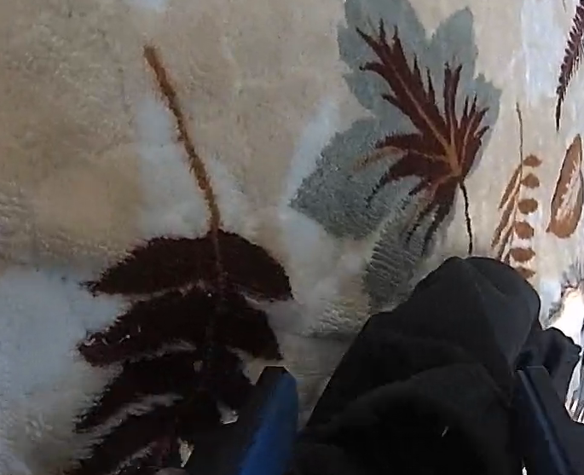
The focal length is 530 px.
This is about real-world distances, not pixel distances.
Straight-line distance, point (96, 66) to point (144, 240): 4.5 centimetres.
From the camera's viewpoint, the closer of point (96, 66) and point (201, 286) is point (96, 66).
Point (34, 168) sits 10.5 centimetres from the camera.
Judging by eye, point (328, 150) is 18.9 centimetres from the camera.
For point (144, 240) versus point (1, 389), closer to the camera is point (1, 389).
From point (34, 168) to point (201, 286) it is 6.2 centimetres.
